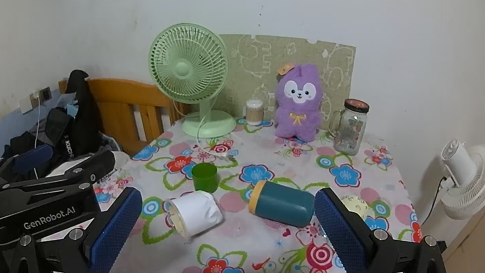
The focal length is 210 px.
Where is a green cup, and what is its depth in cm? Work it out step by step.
Location: (204, 172)
Edge pixels: (192, 179), (217, 176)
Span in pixels = sqrt((217 - 192)^2 + (179 - 176)^2) = 25 px
True span ≈ 4.9 cm
Depth = focal length * true span / span in pixels = 210 * 4.9 / 25 = 41.2 cm
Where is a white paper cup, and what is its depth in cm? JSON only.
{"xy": [194, 212], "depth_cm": 29.4}
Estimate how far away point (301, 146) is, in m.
0.559
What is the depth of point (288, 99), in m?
0.569
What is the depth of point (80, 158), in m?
0.806
